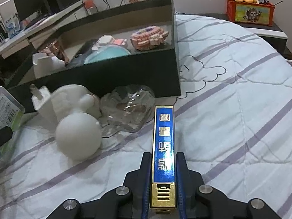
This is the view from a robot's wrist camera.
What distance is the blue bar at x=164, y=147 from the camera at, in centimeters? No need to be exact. Around 11 cm.
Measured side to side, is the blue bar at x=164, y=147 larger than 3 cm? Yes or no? No.
